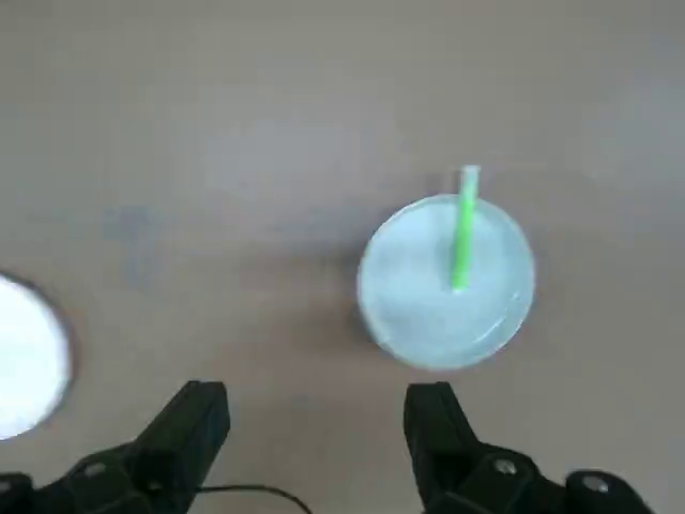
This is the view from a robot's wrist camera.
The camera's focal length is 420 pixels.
The z-distance from the camera to the spot at <208, 49> is 0.412 m.
The distance from the spot at <237, 265> to the thin bright green marker @ <463, 228> is 0.241 m.
The distance of the spot at <506, 243> from the spot at <526, 270> is about 0.035 m.
The spot at <506, 243> is at a depth of 0.438 m.
From the spot at <208, 49> to the spot at <482, 161> it is 0.302 m.
